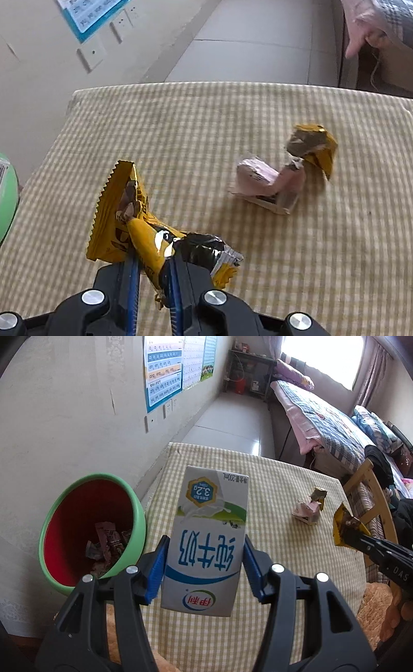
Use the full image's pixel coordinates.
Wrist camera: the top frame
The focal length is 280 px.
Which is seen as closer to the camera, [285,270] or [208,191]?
[285,270]

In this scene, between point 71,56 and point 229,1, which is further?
point 229,1

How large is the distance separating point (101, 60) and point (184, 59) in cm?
51.7

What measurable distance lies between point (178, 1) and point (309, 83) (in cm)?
70.4

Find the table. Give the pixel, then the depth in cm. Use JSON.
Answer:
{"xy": [353, 279], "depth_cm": 21.5}

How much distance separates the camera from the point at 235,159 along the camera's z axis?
12.16 inches

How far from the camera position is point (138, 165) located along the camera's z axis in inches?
12.75

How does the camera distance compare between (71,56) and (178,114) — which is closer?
(178,114)

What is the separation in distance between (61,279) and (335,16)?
1.391m

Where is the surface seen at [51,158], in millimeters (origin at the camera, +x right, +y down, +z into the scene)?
(-221, -16, 354)

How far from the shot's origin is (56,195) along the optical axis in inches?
12.42

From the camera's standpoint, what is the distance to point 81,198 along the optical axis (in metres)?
0.308

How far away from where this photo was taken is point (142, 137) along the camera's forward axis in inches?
13.78

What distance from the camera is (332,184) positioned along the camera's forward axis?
27.1 cm

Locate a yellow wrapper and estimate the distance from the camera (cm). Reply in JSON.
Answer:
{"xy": [132, 228], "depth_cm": 11.0}

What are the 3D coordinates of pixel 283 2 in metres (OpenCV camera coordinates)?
(0.532, -1.014, 1.464)

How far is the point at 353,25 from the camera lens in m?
0.502

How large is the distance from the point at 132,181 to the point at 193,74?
1110 mm

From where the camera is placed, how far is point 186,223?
271 millimetres
